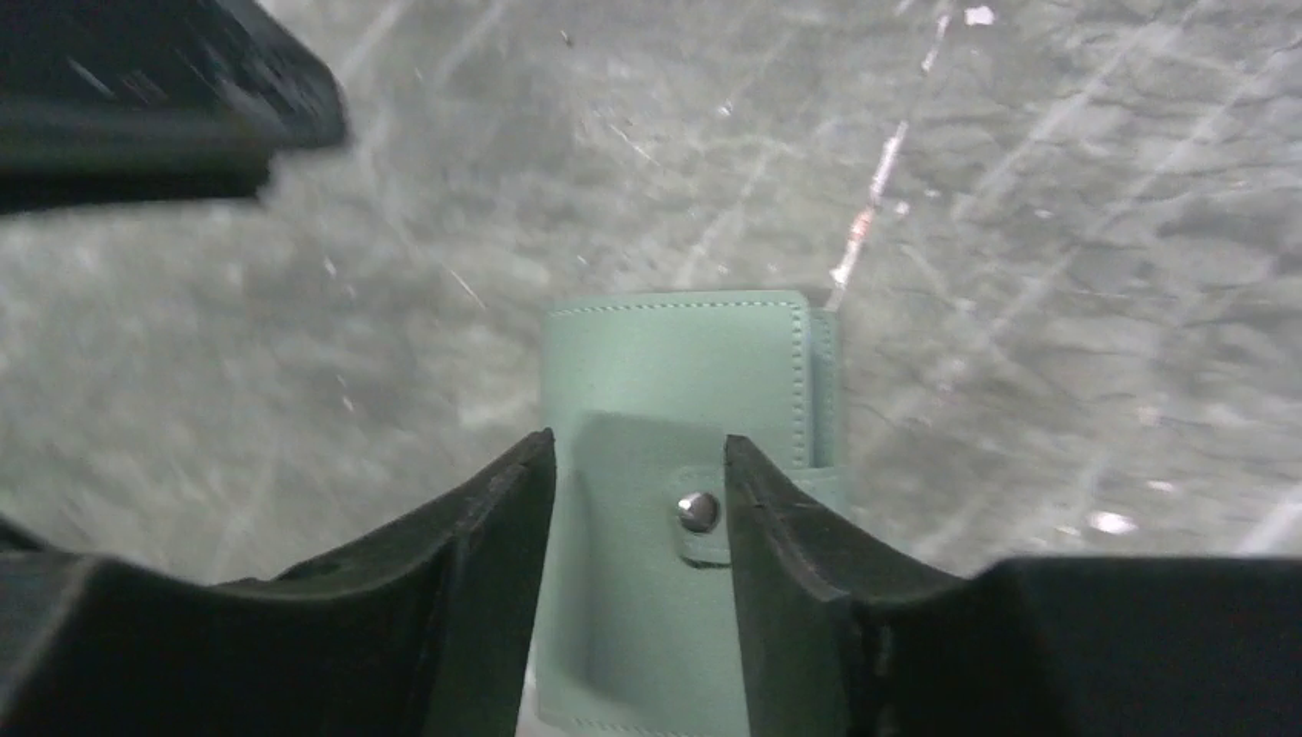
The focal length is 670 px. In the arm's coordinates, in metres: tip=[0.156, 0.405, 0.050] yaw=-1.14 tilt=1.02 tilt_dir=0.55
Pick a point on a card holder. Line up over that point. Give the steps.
Card holder: pixel (677, 361)
Going straight down, the gripper lands at: (647, 449)
Gap right in the picture ≈ 0.007 m
Gap up in the picture ≈ 0.021 m
Picture right, in the arm's axes = (cos(yaw), sin(yaw)) = (cos(-1.14), sin(-1.14)) = (0.418, -0.909)
Picture up, in the arm's axes = (-sin(yaw), cos(yaw)) = (0.909, 0.418)
Move = gap right × picture right + gap up × picture up = 0.007 × (0.418, -0.909) + 0.021 × (0.909, 0.418) = (0.022, 0.002) m
Goal = tip + move = (0.156, 0.405) + (0.022, 0.002) = (0.178, 0.407) m
Distance to move = √(0.022² + 0.002²) = 0.022 m
Lined up already (within 0.02 m)? 0.022 ≥ 0.02, so no
